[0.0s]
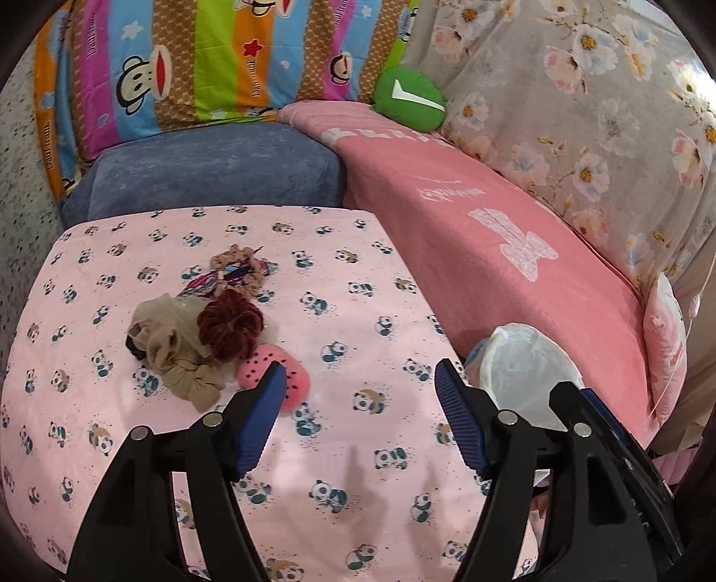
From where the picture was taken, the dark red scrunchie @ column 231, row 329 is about 22.2 centimetres away.
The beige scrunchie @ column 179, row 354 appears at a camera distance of 20.1 centimetres.
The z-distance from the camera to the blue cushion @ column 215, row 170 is 54.1 centimetres.
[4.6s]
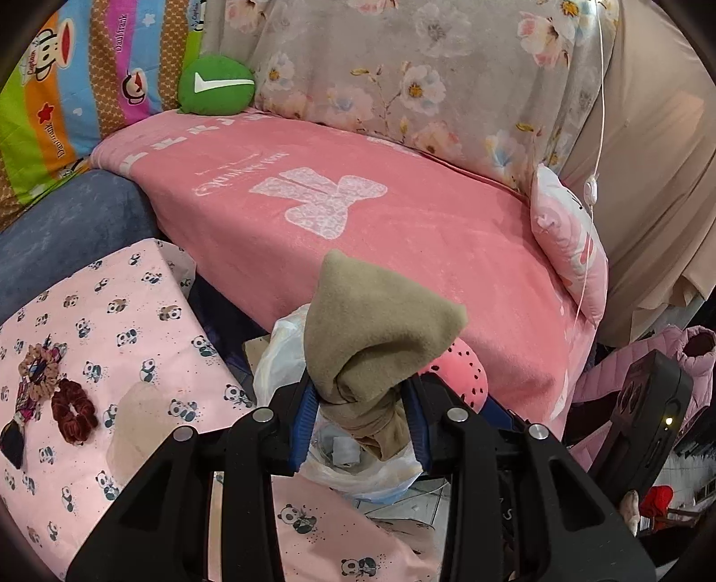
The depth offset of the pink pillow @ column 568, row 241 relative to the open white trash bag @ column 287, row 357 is 15.9 centimetres.
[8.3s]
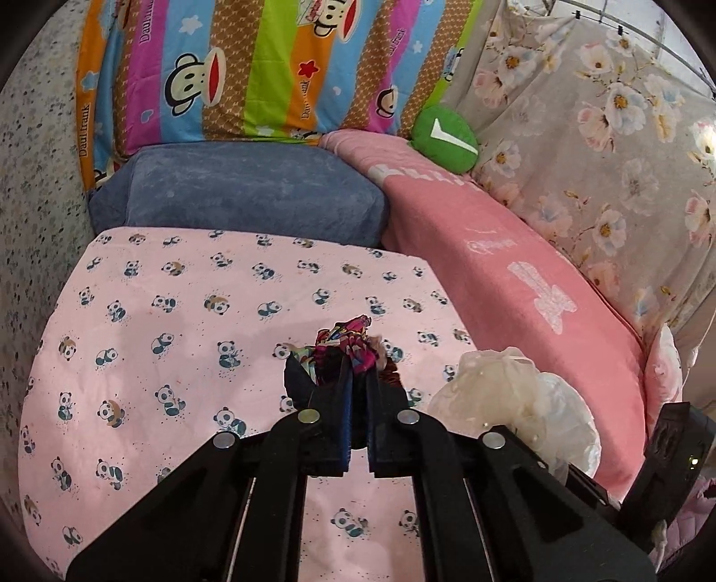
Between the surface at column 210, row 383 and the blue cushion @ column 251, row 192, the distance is 45.2 centimetres.
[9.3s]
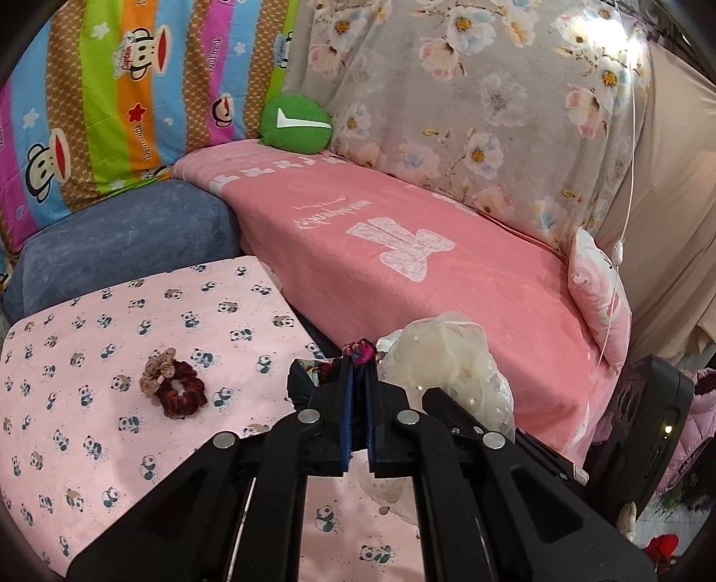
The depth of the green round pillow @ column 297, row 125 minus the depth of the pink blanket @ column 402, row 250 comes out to 45.2 centimetres.
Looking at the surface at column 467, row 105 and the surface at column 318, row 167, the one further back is the surface at column 318, row 167.
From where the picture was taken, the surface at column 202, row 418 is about 27.9 centimetres away.
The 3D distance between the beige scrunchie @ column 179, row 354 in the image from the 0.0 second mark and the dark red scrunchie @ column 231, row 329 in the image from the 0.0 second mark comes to 5.5 centimetres.
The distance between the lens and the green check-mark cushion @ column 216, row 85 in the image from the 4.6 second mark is 78.7 centimetres.
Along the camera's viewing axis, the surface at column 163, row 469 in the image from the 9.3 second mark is 20.8 centimetres out.
